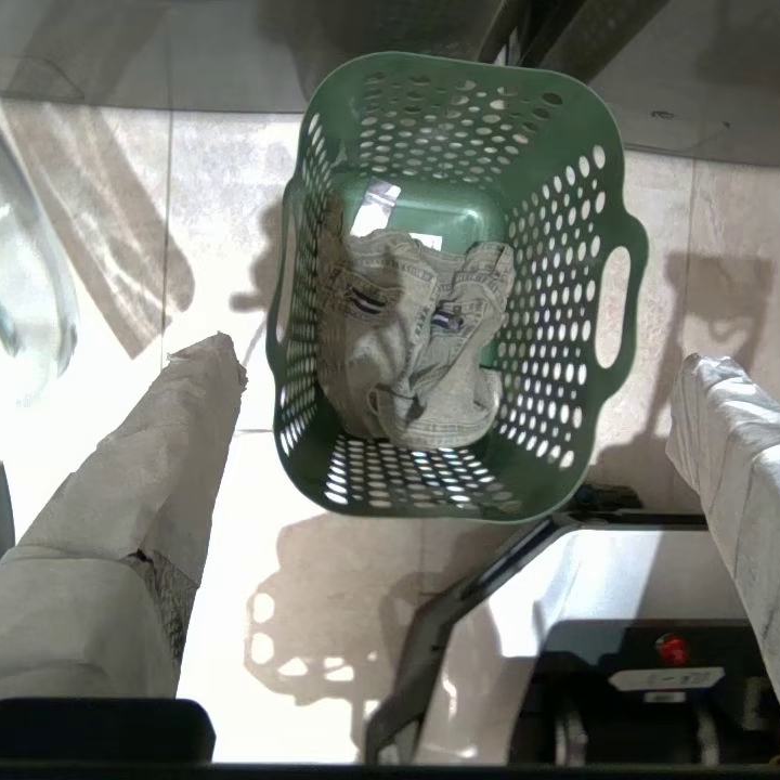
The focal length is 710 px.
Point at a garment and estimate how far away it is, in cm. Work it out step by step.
Position in the image: (413, 299)
Endpoints: (396, 443), (418, 242)
Span in the image = √((418 − 396)² + (443 − 242)²) = 202 px
True span ≈ 24.2 cm
Distance = focal length × true span ÷ span in the image = 710 × 24.2 ÷ 202 = 85.1 cm
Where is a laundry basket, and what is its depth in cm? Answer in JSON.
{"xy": [490, 137], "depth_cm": 71.5}
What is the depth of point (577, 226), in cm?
66.2
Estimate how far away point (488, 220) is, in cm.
88.1
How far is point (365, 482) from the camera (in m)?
0.663
